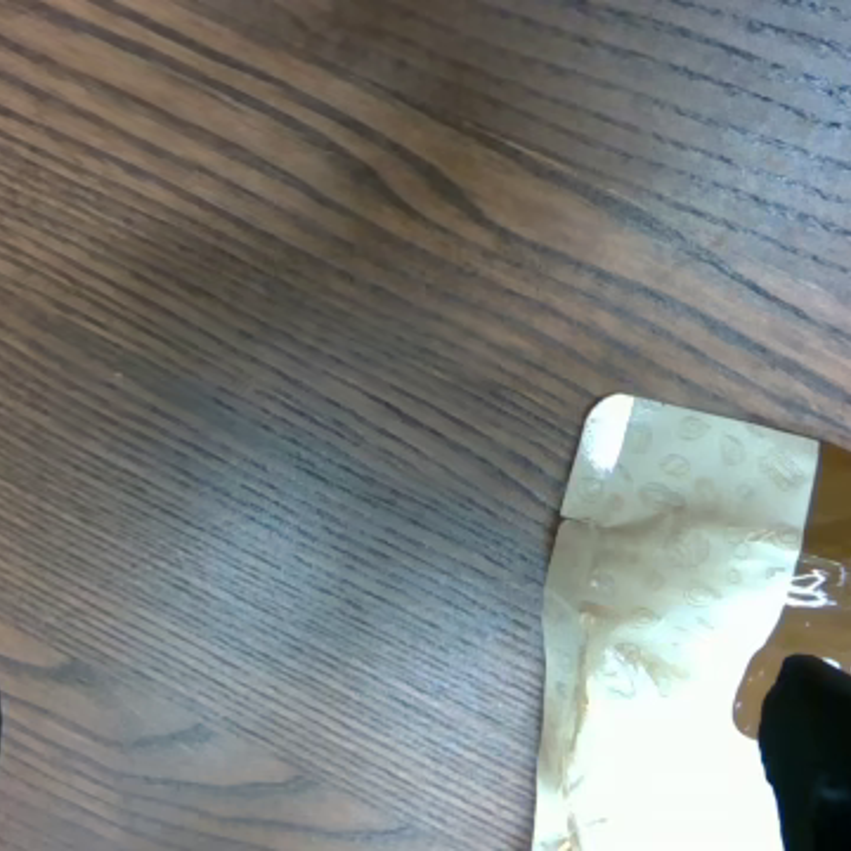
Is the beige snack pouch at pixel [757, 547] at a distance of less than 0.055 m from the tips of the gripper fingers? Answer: No.
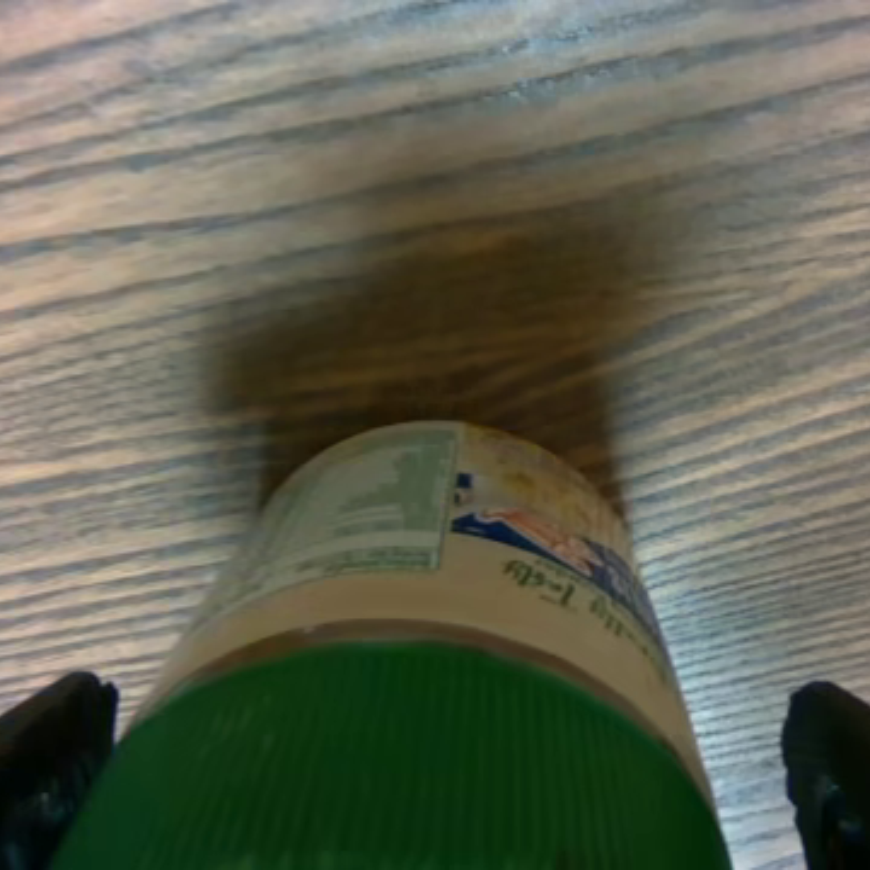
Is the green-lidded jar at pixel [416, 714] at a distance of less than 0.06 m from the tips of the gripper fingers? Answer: Yes.
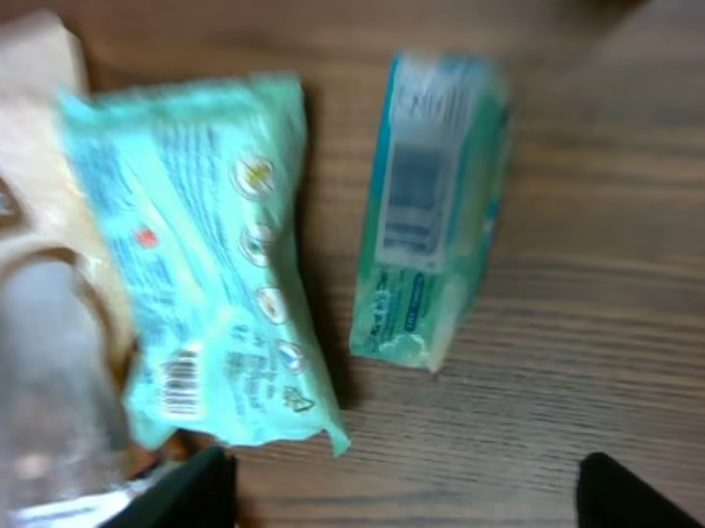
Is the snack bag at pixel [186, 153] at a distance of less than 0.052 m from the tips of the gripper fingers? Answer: No.
